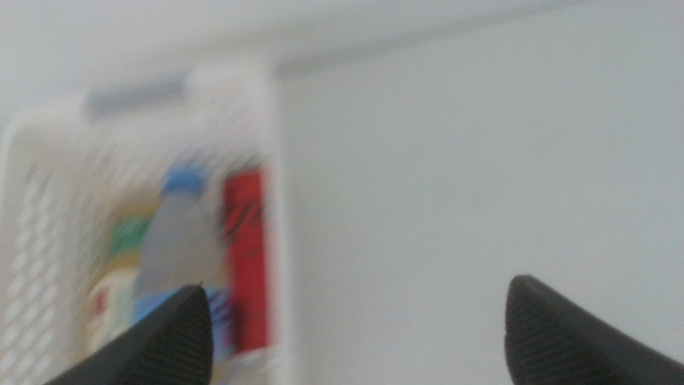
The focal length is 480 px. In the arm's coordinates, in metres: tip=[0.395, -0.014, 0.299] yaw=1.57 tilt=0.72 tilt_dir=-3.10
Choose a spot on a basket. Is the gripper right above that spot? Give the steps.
Basket: pixel (93, 148)
Spot straight below the gripper: (367, 354)
Gap right in the picture ≈ -0.197 m
Gap up in the picture ≈ 0.150 m
Picture right, in the arm's axes = (cos(yaw), sin(yaw)) = (cos(1.57), sin(1.57)) = (0.001, 1.000)
Picture up, in the arm's axes = (-sin(yaw), cos(yaw)) = (-1.000, 0.001)
Move = gap right × picture right + gap up × picture up = -0.197 × (0.001, 1.000) + 0.150 × (-1.000, 0.001) = (-0.150, -0.197) m
Target = tip + move = (0.395, -0.014) + (-0.150, -0.197) = (0.245, -0.211) m
Distance to move = √((-0.150)² + (-0.197)²) = 0.248 m
Lined up (within 0.02 m)? 0.248 ≥ 0.02, so no
